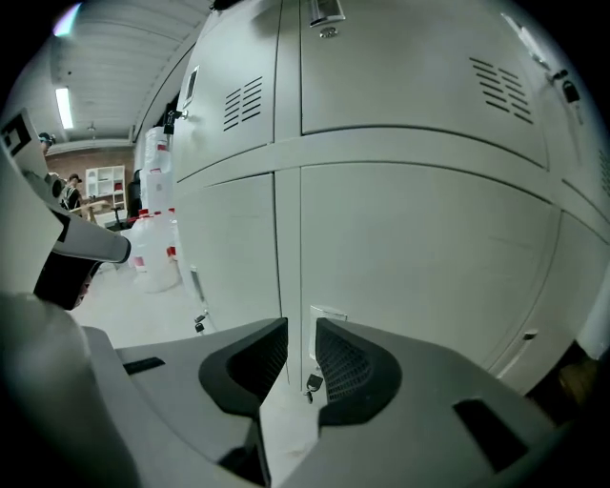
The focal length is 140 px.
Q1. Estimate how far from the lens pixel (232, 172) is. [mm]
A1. 156 millimetres

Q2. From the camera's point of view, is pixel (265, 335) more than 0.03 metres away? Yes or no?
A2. yes

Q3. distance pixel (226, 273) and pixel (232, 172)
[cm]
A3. 14.8 centimetres

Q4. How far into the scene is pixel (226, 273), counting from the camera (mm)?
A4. 213 millimetres

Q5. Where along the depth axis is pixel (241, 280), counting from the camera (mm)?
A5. 200 millimetres

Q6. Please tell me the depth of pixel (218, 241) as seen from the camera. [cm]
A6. 20.0 centimetres

